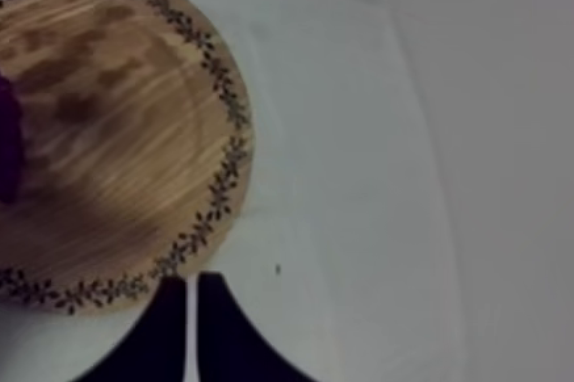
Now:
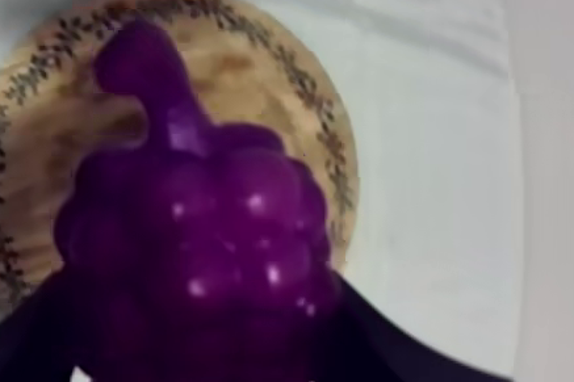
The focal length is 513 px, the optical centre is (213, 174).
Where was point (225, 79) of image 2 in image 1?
[111, 27]
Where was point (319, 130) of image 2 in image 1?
[203, 59]
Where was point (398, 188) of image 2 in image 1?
[288, 102]
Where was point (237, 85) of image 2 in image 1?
[123, 31]
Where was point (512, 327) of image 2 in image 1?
[443, 227]
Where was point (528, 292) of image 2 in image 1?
[449, 190]
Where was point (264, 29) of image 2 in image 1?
out of view
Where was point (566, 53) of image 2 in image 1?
out of view
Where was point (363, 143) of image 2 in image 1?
[245, 67]
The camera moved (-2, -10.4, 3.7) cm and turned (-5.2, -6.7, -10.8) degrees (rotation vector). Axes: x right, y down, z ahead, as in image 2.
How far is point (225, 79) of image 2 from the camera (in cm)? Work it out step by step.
Same point in image 1: (111, 27)
Lens distortion: too large to triangulate
Estimated depth ~ 38.1 cm
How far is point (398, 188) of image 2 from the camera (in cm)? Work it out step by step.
Same point in image 1: (288, 102)
Lens distortion: too large to triangulate
Estimated depth ~ 43.0 cm
